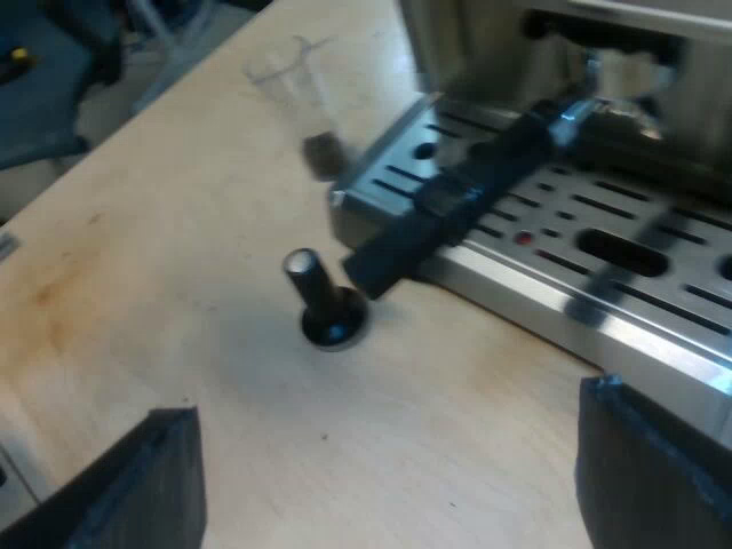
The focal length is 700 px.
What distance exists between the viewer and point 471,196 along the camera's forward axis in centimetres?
31.6

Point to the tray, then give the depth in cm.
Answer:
[641, 297], 37.8 cm

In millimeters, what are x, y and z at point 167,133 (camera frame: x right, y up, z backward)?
(-217, 161, -732)

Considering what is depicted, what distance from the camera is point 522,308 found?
420 mm

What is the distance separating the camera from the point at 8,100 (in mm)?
1429

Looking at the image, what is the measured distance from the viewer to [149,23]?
7.418 ft

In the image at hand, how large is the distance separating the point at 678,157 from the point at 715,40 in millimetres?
210

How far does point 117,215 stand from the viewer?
66.7cm

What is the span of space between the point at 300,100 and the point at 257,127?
160 mm

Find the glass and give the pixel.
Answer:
(300,97)

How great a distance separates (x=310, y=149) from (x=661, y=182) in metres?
0.281

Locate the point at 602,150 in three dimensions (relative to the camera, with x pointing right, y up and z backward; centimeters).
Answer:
(14.5, 8.8, -45.3)

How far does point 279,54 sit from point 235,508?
34.5 centimetres

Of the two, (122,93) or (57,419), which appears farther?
(122,93)

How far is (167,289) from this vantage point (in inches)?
22.90

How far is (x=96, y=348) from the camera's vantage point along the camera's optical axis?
563 millimetres

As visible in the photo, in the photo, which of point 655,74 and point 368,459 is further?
point 368,459

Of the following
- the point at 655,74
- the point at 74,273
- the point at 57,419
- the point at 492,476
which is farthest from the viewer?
the point at 74,273

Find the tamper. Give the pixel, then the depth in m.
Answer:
(323, 303), 0.471 m

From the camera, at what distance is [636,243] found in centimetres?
40.1
